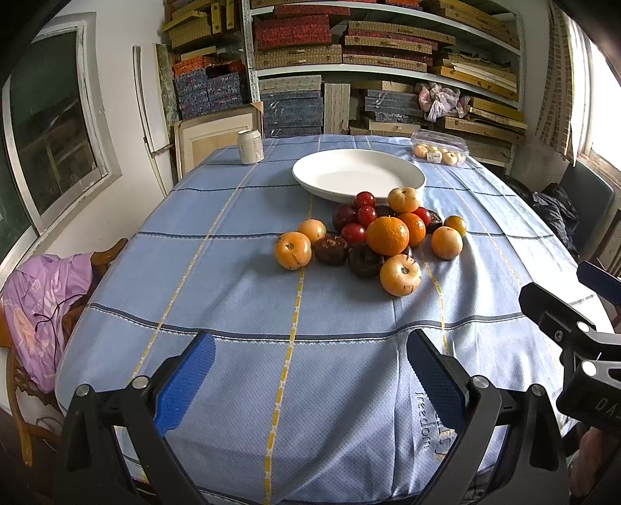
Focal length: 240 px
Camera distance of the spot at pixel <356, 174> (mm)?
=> about 474mm
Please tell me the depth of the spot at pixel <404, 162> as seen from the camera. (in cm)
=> about 46.0cm
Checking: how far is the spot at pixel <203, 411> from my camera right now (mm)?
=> about 161mm
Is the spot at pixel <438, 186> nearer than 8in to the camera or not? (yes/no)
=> no
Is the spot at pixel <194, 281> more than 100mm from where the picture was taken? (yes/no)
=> yes
